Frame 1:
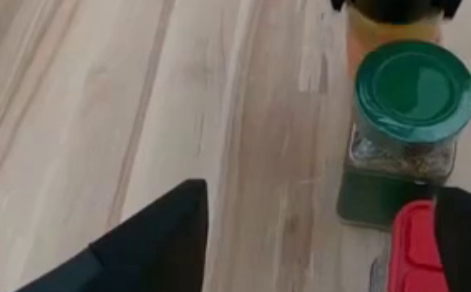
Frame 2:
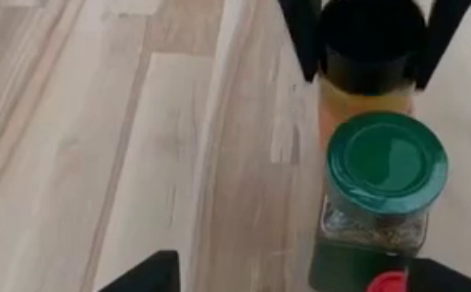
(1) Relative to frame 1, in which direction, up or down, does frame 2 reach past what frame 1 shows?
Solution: up
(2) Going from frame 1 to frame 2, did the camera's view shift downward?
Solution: no
